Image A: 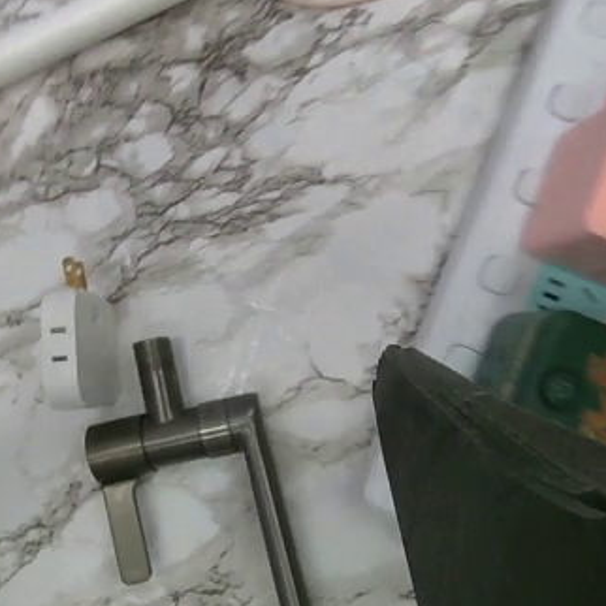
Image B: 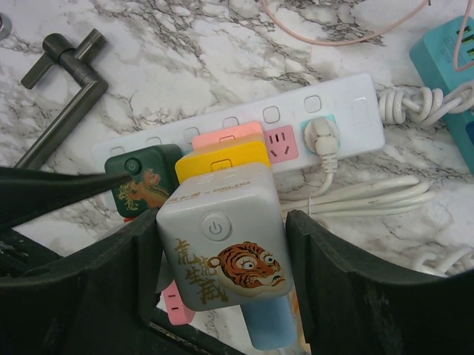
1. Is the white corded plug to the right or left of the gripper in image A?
left
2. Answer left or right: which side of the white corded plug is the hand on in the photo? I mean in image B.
left
